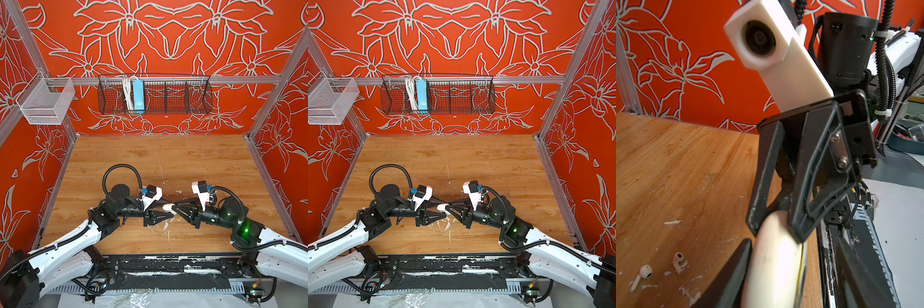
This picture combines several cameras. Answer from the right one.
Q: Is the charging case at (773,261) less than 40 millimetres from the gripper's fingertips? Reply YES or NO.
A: YES
